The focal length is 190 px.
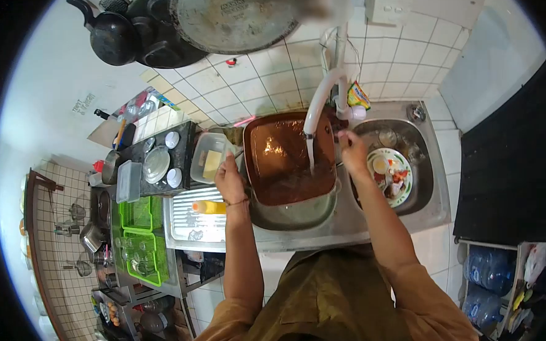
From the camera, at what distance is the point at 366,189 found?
39.4 cm

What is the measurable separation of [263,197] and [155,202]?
0.82m

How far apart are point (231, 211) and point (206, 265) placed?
56.8cm

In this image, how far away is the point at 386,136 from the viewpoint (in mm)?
669

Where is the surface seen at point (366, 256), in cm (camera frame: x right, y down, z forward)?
(27.7, 25.7, 47.4)

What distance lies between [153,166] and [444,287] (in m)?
2.04

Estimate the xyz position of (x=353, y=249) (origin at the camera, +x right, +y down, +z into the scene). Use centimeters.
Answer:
(25.3, 24.8, 52.7)

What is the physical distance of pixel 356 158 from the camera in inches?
16.69

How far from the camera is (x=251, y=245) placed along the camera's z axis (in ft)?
1.25

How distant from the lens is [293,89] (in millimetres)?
572

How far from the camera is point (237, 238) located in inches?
14.26

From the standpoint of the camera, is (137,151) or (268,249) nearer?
(268,249)

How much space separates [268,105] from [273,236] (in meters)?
0.46

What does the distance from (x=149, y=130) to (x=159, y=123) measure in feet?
0.27

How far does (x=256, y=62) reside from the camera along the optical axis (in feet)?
1.46

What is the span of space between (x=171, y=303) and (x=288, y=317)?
171.0 centimetres

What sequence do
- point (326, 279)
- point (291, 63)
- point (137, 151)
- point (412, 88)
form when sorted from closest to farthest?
point (326, 279), point (291, 63), point (412, 88), point (137, 151)

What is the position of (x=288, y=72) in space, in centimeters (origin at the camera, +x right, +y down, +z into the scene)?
(4.0, -28.3, 49.4)

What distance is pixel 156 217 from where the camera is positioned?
0.96 m

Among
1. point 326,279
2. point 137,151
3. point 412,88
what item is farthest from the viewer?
point 137,151

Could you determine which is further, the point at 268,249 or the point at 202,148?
the point at 202,148

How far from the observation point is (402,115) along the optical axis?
23.18 inches

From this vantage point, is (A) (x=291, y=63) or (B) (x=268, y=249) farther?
(B) (x=268, y=249)
